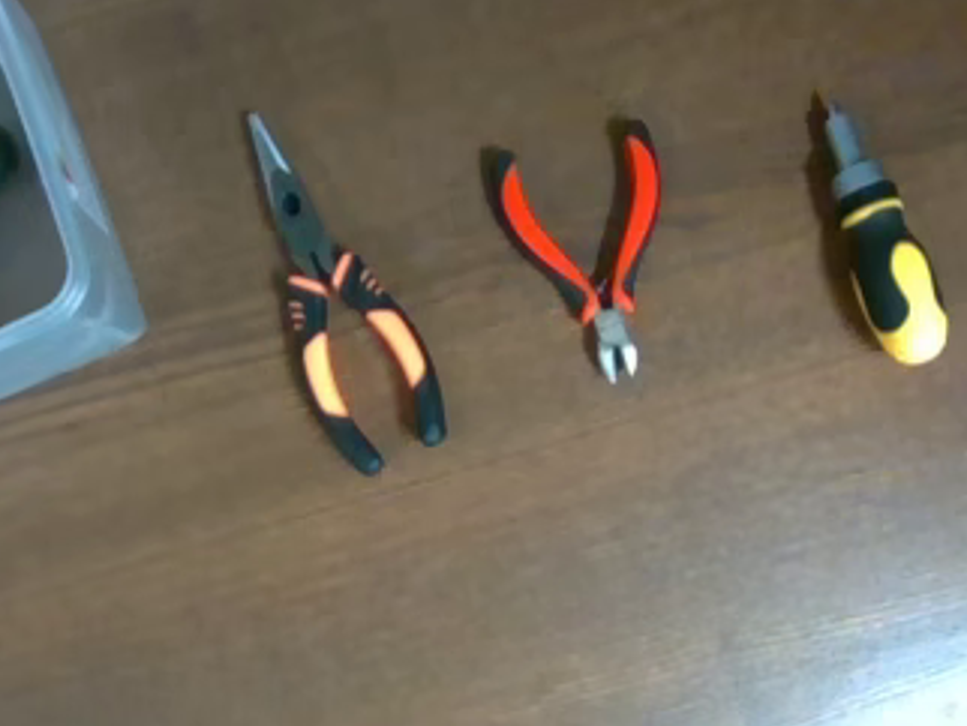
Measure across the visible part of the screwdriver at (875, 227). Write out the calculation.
True size ≈ 11.9 cm
Endpoints: (834, 102), (920, 361)
Apparent size = √((920 − 834)² + (361 − 102)²) = 273 px
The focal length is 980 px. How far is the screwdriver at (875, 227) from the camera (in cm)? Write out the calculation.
Distance from the camera = focal length × true size / apparent size = 980 × 11.9 / 273 = 42.7 cm
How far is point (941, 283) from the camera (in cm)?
42.4
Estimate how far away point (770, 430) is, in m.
0.424
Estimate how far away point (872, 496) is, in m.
0.421
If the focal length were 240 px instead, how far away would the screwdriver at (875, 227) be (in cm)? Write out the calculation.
Distance from the camera = focal length × true size / apparent size = 240 × 11.9 / 273 = 10.5 cm
